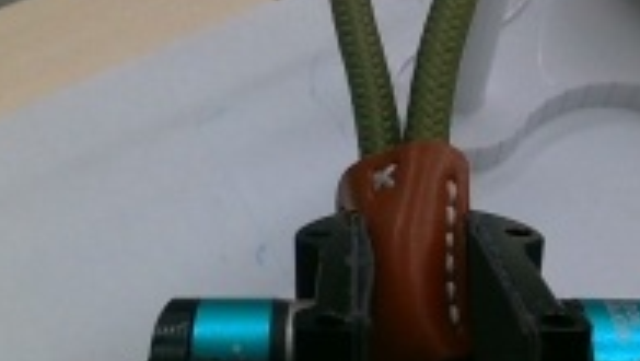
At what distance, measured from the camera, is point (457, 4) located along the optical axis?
0.381 ft

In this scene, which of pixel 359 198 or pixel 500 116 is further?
pixel 500 116

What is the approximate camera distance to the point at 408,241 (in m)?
0.101

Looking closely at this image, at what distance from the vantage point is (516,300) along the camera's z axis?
3.20 inches

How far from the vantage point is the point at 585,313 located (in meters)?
0.081

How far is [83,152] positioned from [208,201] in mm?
59

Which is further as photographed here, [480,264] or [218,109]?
[218,109]

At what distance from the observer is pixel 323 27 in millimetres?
336

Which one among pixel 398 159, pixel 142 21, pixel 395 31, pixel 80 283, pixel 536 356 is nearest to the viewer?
pixel 536 356

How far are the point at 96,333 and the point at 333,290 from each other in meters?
0.206

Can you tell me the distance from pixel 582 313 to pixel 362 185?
1.74 inches

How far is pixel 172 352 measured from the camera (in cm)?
8.2

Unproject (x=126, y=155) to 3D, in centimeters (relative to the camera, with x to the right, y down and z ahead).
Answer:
(-8.1, -1.0, 30.4)

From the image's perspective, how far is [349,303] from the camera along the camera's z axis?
0.080 metres

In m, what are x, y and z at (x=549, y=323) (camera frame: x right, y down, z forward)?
(0.025, 0.016, 0.077)

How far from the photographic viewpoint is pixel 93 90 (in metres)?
0.323

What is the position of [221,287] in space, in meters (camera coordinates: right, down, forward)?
(-0.038, 0.041, 0.273)

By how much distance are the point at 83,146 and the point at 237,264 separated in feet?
0.289

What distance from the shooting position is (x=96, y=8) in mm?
373

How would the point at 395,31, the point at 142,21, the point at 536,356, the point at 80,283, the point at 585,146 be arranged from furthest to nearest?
the point at 142,21, the point at 395,31, the point at 585,146, the point at 80,283, the point at 536,356

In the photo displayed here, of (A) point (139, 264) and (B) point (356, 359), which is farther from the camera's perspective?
(A) point (139, 264)

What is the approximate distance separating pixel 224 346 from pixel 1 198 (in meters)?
0.244

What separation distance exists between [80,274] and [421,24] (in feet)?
0.613
